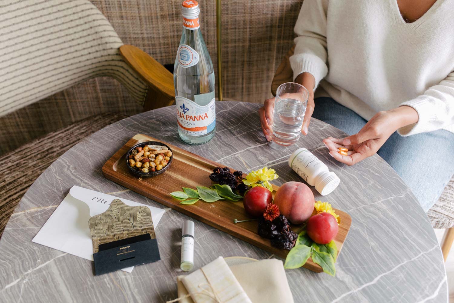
In the actual world, the glass of water @ [288, 113] is how far from the dried fruit pile @ [276, 228]? Roughly is fine. Tell me briefly.
=> 27 cm
In the actual world, the white envelope @ [77, 219] is how far from pixel [99, 182]? Roughly is fine. Tell me briefly.
=> 8 cm
In the actual world, the black ceramic bowl @ [149, 173] is how far from pixel [382, 28]? Roughly is fine. Tell me briefly.
=> 56 cm
In the actual world, pixel [370, 93] is how far from pixel [148, 174]? Roughly is fine. Tell me briefly.
=> 52 cm
